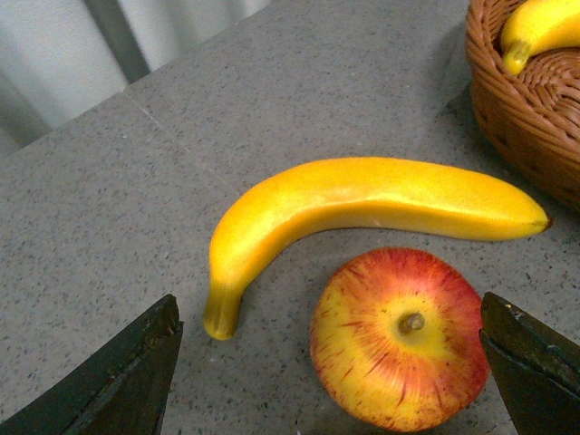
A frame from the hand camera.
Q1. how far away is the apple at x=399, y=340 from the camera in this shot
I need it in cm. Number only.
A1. 12.6

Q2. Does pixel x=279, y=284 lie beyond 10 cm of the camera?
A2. yep

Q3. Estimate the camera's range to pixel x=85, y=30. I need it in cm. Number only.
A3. 28.1

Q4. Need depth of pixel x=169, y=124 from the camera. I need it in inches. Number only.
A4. 11.3

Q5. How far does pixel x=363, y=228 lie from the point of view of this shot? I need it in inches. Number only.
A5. 8.7

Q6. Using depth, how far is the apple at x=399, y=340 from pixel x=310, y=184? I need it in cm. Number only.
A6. 9.6

